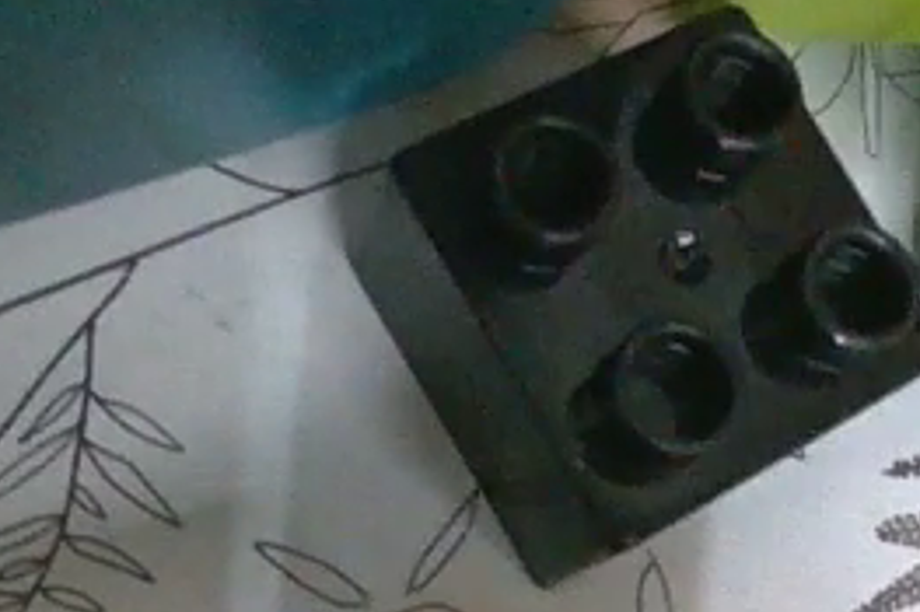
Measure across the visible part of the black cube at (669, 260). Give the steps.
True size ≈ 3.6 cm
Endpoints: (428, 401), (839, 161)
Apparent size = √((839 − 428)² + (401 − 161)²) = 476 px
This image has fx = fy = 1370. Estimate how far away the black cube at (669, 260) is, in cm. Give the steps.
Distance = focal length × true size / apparent size = 1370 × 3.6 / 476 = 10.4 cm
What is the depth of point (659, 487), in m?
0.09
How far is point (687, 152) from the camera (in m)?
0.10
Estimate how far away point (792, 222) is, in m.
0.10
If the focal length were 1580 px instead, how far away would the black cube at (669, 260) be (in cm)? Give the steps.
Distance = focal length × true size / apparent size = 1580 × 3.6 / 476 = 11.9 cm
